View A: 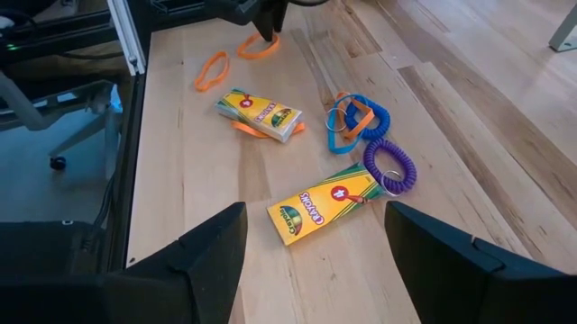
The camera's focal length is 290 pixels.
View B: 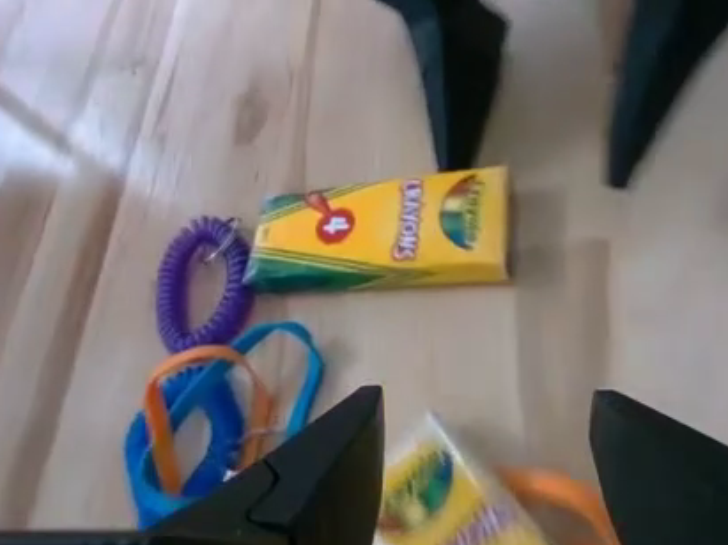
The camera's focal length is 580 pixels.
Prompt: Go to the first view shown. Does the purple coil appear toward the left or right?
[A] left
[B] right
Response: [B] right

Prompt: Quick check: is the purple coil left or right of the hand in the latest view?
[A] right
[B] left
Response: [B] left

